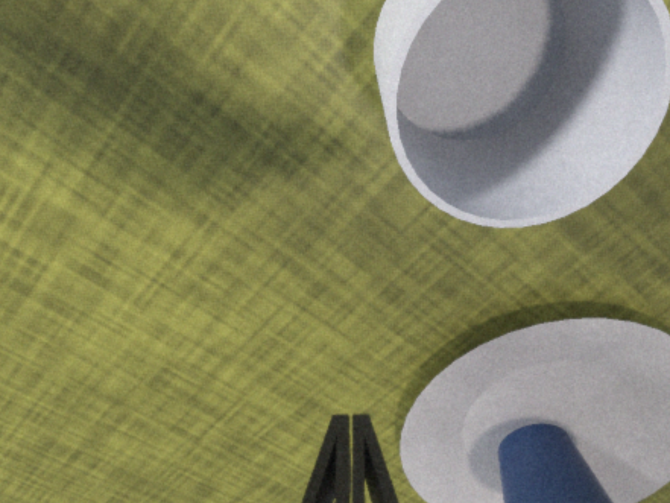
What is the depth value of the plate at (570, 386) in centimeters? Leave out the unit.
33.6
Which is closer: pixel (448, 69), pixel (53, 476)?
pixel (448, 69)
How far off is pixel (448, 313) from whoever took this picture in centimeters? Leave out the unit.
31.2
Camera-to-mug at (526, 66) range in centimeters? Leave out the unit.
23.3
